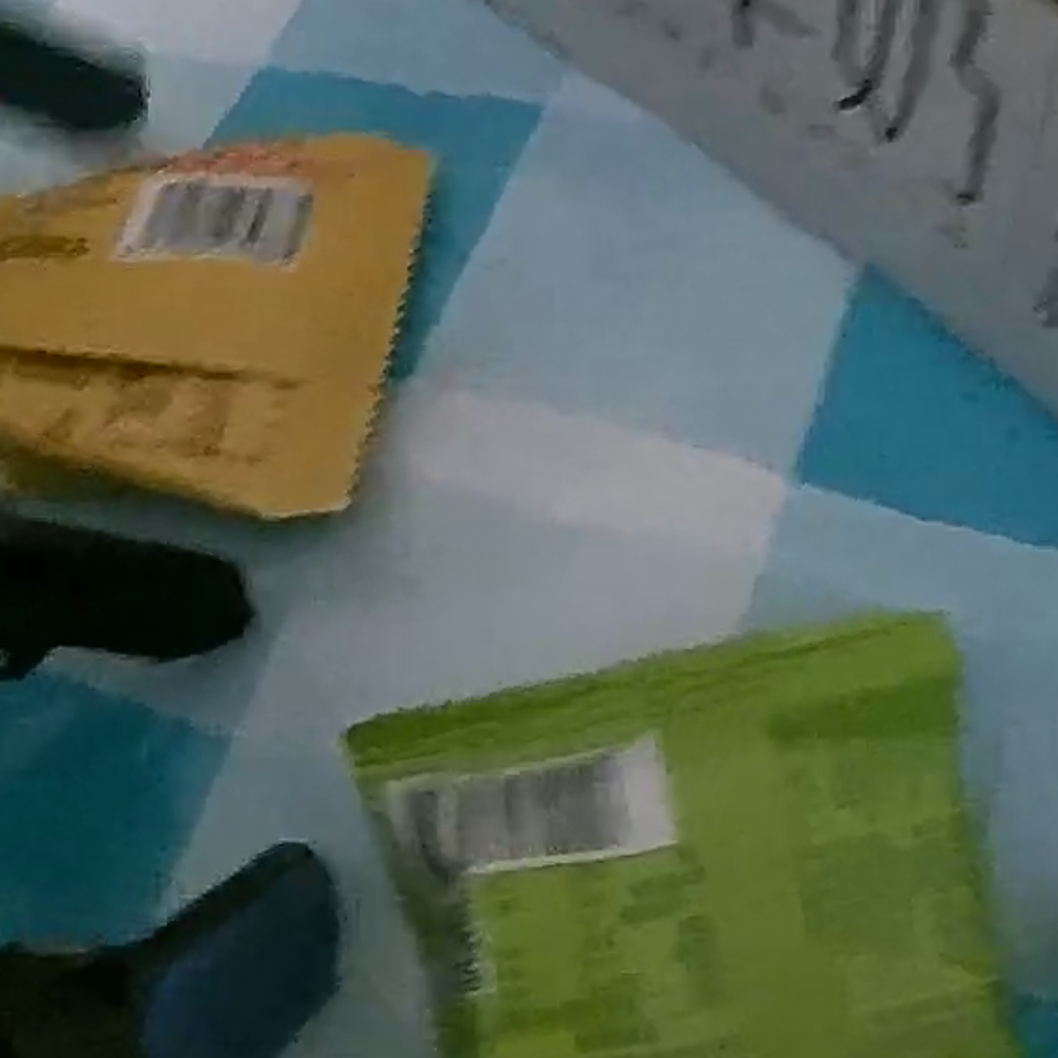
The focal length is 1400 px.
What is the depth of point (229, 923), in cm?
11.0
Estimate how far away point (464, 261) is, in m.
0.199
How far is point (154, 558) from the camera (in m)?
0.153
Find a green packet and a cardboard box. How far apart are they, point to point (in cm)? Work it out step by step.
Green packet: at (689, 886), depth ≈ 14.2 cm
Cardboard box: at (897, 81), depth ≈ 15.9 cm
Gap in the image plane ≈ 9.4 cm
Depth gap = 15.9 - 14.2 = 1.7 cm
Straight-line distance = sqrt(gap in the image plane^2 + depth gap^2) = sqrt(9.4^2 + 1.7^2) = 9.6 cm
